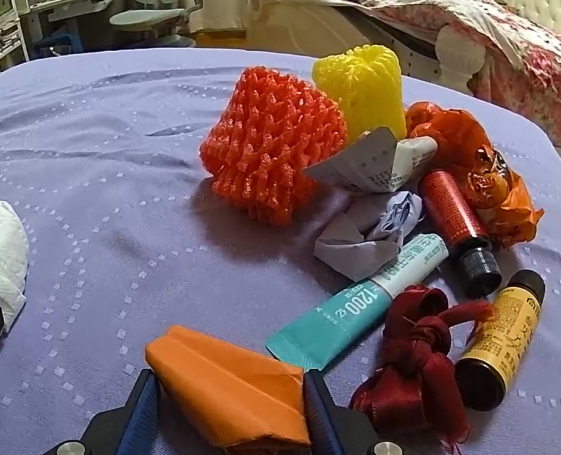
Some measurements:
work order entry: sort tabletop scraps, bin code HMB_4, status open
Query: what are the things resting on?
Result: they're on a surface covered with a light purple cloth.
Query: Need the farther of the surface at column 177, row 126 and the surface at column 150, row 254 from the camera.
Result: surface at column 177, row 126
Query: Which is nearer in depth, the orange folded paper at column 231, row 388 or the surface at column 259, row 100?
Result: orange folded paper at column 231, row 388
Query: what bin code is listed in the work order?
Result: HMB_4
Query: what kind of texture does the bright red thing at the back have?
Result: a bumpy, net-like foam texture
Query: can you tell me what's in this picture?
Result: a gripper is at an orange folded piece on a cloth-covered surface, with foam netting, crumpled paper, a teal tube, small bottles and a dark red knotted ribbon further along.
